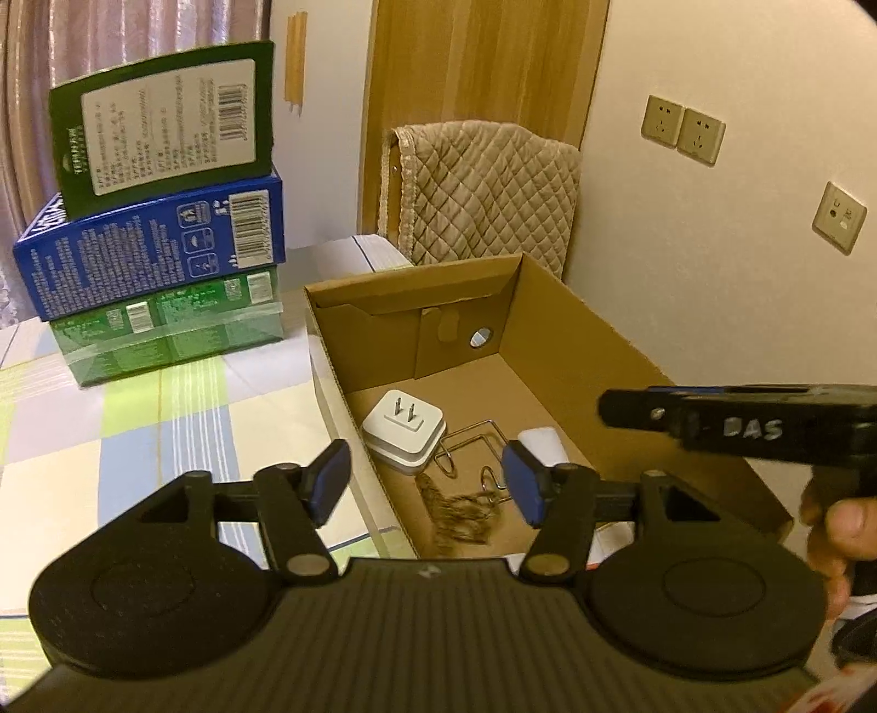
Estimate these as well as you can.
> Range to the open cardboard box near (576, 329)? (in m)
Depth: 0.340 m.
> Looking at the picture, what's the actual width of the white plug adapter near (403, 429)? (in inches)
I'd say 2.5 in.
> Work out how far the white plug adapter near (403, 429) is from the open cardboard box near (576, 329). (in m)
My estimate is 0.171 m.
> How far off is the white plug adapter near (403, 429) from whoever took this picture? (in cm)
I'd say 33.3 cm.
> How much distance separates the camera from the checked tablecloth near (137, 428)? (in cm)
It's roughly 32.0 cm from the lens.
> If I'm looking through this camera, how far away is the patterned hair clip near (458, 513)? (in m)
It's roughly 0.309 m from the lens.
